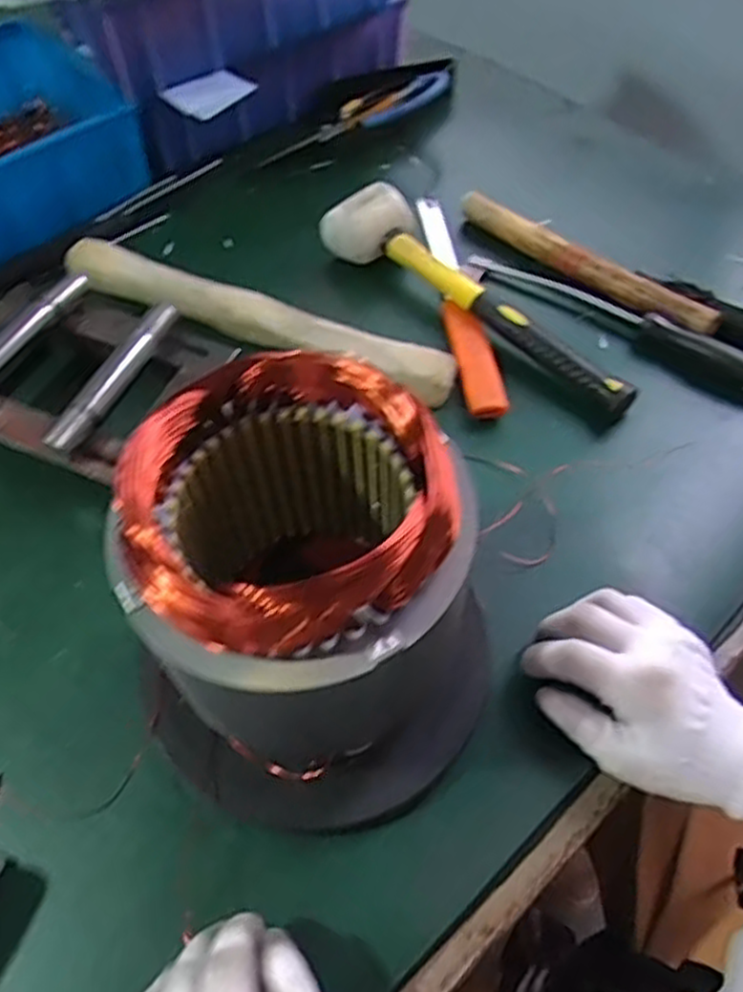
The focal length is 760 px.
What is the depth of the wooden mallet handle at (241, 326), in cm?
57.4
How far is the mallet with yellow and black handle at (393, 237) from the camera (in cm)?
57.2
